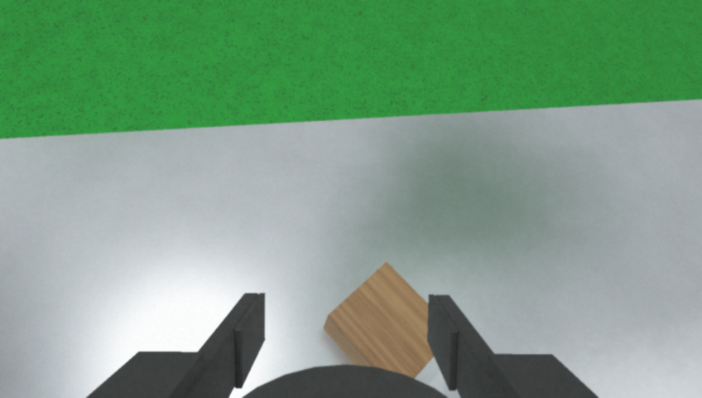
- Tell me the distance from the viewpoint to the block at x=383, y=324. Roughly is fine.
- The block at x=383, y=324 sits about 23 cm away.
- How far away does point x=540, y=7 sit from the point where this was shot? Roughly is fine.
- 188 cm.
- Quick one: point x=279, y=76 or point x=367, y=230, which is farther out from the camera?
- That's point x=279, y=76.
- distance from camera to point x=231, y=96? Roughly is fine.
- I'd say 137 cm.
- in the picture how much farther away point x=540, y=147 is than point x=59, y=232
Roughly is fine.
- That's about 10 cm.
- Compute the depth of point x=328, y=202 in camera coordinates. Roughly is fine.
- Maybe 31 cm.
